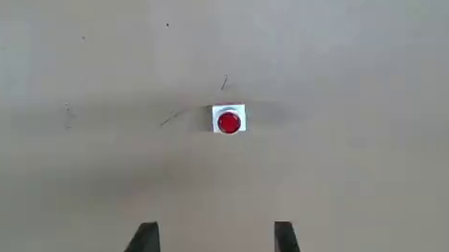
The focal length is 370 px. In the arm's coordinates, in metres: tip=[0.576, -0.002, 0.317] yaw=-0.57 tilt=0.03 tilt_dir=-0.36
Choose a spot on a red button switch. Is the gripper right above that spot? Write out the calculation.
Red button switch: at (229, 121)
Where the gripper would land: (226, 133)
Offset right in the picture ≈ 0.003 m
Offset up in the picture ≈ 0.012 m
Picture right, in the arm's axes = (cos(yaw), sin(yaw)) = (cos(-0.57), sin(-0.57)) = (0.842, -0.540)
Picture up, in the arm's axes = (-sin(yaw), cos(yaw)) = (0.540, 0.842)
Move = offset right × picture right + offset up × picture up = 0.003 × (0.842, -0.540) + 0.012 × (0.540, 0.842) = (0.009, 0.008) m
Goal = tip + move = (0.576, -0.002) + (0.009, 0.008) = (0.585, 0.006) m
Length of the move = √(0.009² + 0.008²) = 0.012 m
Lined up (within 0.02 m)? 0.012 < 0.02, so yes
